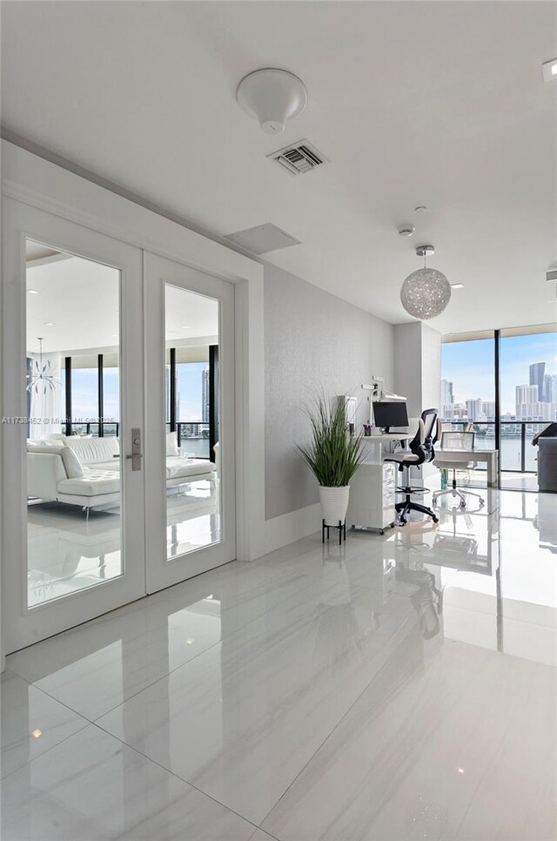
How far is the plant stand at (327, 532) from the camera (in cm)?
425.0
